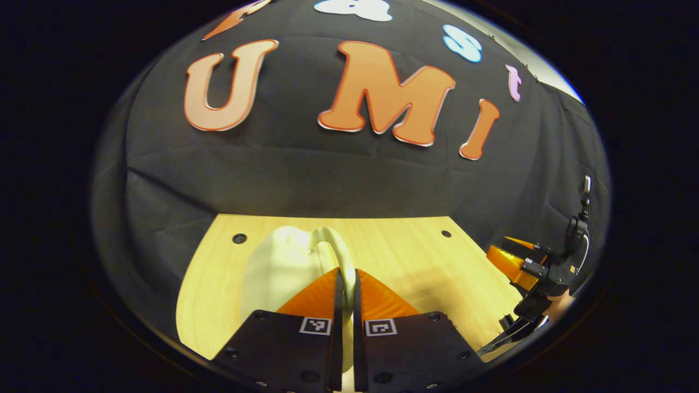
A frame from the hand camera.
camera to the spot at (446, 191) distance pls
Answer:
It's roughly 62.8 centimeters from the lens.
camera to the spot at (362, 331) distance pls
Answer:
It's roughly 6.3 centimeters from the lens.
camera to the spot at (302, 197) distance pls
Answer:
It's roughly 58.7 centimeters from the lens.
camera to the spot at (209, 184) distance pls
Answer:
It's roughly 49.8 centimeters from the lens.
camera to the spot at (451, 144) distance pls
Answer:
It's roughly 50.1 centimeters from the lens.
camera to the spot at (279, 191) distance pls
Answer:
It's roughly 55.9 centimeters from the lens.
